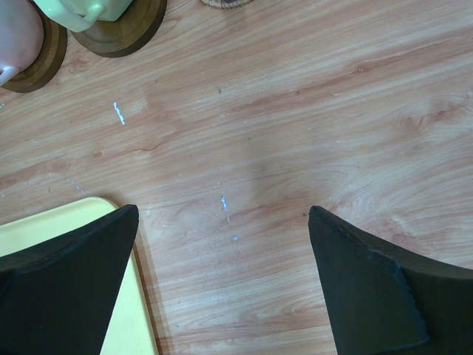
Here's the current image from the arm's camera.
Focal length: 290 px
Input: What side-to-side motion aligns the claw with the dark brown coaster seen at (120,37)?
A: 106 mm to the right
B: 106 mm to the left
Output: B
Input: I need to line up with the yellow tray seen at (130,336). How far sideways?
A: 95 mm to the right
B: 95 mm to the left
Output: B
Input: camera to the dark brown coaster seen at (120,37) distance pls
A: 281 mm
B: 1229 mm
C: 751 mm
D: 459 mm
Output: A
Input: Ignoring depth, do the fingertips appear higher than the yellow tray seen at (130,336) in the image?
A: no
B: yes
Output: B
